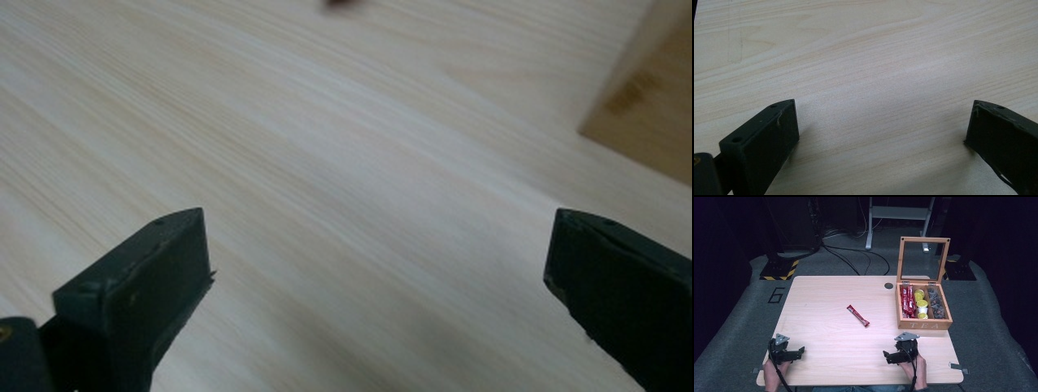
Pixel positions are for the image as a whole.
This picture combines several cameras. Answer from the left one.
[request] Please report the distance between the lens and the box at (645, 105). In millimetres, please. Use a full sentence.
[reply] Relative to the camera, the box at (645, 105) sits at a depth of 133 mm.
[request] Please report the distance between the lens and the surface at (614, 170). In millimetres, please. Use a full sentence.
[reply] Relative to the camera, the surface at (614, 170) sits at a depth of 152 mm.
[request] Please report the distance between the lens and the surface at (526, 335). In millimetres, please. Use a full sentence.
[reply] Relative to the camera, the surface at (526, 335) sits at a depth of 125 mm.
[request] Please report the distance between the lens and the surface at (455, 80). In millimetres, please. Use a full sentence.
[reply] Relative to the camera, the surface at (455, 80) sits at a depth of 177 mm.
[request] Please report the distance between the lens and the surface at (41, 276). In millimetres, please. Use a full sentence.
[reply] Relative to the camera, the surface at (41, 276) sits at a depth of 141 mm.
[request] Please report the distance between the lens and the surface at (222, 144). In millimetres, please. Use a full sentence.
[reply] Relative to the camera, the surface at (222, 144) sits at a depth of 166 mm.
